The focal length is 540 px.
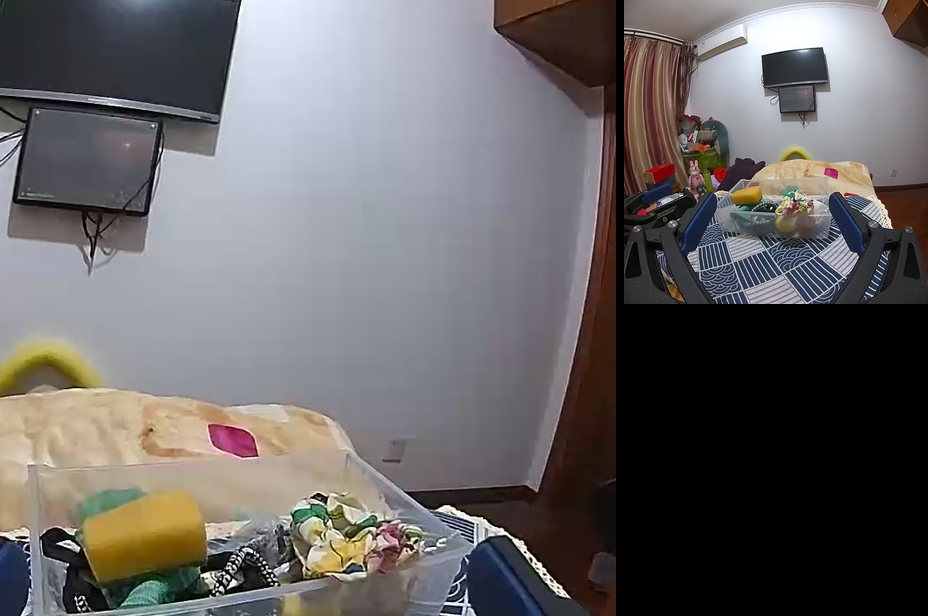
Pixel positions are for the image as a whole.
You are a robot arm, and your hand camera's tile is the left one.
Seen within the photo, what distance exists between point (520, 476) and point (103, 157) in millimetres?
2246

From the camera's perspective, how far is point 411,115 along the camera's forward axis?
186.4 cm

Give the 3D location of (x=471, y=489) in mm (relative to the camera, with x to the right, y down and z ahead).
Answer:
(756, 794, 2248)

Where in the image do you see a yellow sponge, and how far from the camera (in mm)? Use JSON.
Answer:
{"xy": [144, 545], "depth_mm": 242}

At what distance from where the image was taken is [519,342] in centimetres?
222.7

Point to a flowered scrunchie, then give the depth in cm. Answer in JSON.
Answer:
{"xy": [345, 545], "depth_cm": 26.6}

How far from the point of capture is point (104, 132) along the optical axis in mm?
1392

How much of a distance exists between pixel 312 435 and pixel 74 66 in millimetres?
1213

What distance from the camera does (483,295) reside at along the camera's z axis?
2.10 metres

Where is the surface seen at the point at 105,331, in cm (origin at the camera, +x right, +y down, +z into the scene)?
(-60.8, 5.9, 153.5)

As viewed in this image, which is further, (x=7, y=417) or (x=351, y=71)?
(x=351, y=71)

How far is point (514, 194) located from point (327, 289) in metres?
0.96

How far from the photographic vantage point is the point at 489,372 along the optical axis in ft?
7.15

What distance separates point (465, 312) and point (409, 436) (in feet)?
1.76

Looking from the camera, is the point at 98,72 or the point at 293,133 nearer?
the point at 98,72

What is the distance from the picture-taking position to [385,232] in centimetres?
187.8

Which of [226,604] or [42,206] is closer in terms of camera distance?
[226,604]

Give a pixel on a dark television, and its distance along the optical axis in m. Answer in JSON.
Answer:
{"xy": [109, 43], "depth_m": 1.364}

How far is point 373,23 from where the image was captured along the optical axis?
5.780 ft

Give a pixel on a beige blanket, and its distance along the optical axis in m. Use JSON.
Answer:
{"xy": [144, 437], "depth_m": 0.781}

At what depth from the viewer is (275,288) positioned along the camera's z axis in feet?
5.71
